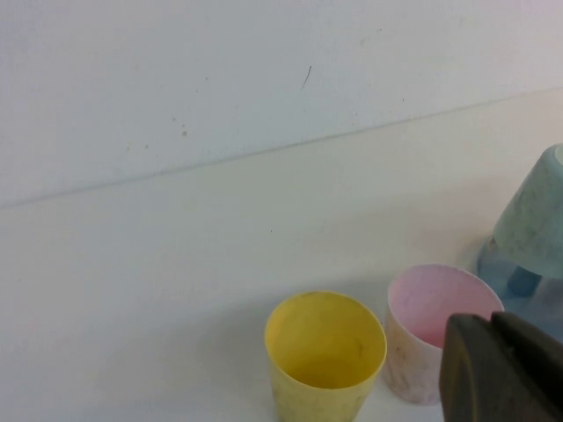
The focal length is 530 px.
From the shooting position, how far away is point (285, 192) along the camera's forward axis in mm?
612

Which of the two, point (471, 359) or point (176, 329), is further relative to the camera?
point (176, 329)

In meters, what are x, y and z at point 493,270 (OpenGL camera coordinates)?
(0.211, -0.051, -0.524)

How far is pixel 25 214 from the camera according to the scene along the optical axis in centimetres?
55.9

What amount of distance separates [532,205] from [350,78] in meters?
0.298

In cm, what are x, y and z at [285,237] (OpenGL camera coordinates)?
(0.8, -2.1, -55.3)

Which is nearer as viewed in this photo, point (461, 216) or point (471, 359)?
point (471, 359)

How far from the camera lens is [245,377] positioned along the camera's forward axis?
42.5 cm

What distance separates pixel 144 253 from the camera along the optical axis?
1.721 ft

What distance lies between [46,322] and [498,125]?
62.8 cm

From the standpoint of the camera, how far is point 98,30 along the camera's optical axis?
1.612 ft

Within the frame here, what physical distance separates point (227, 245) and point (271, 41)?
223mm

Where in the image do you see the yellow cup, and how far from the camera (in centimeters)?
[325,357], 41.5 centimeters

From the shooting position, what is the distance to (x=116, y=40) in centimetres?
50.3

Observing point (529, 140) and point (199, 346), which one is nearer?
point (199, 346)

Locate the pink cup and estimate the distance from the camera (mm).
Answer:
(435,331), 425 mm

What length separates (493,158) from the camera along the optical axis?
27.08 inches

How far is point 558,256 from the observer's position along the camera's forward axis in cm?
40.4

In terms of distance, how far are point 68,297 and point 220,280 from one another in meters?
0.136
